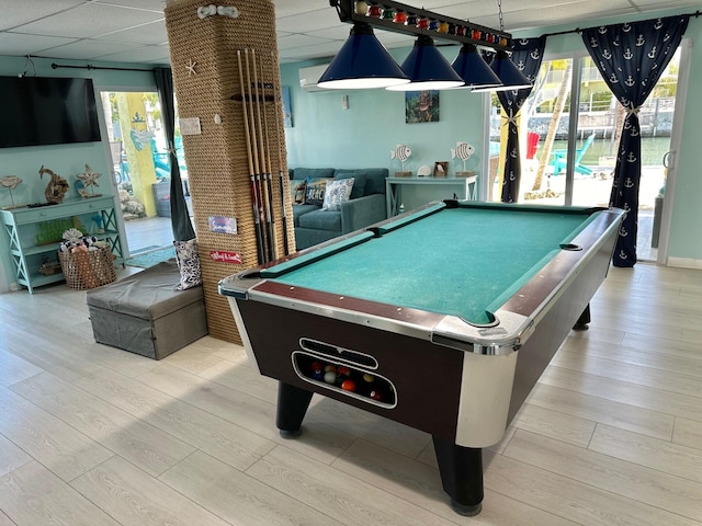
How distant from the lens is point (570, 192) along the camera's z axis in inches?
201

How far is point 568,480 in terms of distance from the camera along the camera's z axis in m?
2.05

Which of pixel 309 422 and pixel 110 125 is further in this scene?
pixel 110 125

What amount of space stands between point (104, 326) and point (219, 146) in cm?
157

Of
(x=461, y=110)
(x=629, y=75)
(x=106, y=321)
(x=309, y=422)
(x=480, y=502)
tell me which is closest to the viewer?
(x=480, y=502)

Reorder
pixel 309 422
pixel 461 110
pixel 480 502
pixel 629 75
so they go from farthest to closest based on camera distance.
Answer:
pixel 461 110 > pixel 629 75 > pixel 309 422 > pixel 480 502

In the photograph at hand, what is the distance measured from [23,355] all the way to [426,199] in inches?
168

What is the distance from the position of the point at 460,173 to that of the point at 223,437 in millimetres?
4009

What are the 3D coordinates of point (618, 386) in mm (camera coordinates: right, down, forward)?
(1472, 680, 2727)

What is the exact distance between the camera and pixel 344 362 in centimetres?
189

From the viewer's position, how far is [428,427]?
5.93ft

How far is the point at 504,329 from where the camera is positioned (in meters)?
1.50

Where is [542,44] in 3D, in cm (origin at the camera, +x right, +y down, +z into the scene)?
(184, -210, 474)

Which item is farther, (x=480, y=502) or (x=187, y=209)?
(x=187, y=209)

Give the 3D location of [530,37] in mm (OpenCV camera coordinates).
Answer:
(1752, -2202, 4832)

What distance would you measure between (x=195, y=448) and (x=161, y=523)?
0.46 m

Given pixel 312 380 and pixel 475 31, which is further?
pixel 475 31

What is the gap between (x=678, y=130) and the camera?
4.46 meters

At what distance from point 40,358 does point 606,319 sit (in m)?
4.00

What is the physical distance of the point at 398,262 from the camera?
2.35 metres

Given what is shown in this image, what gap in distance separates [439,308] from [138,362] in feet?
7.85

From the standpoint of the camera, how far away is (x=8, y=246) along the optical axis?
5000mm

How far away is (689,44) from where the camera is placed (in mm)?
4230
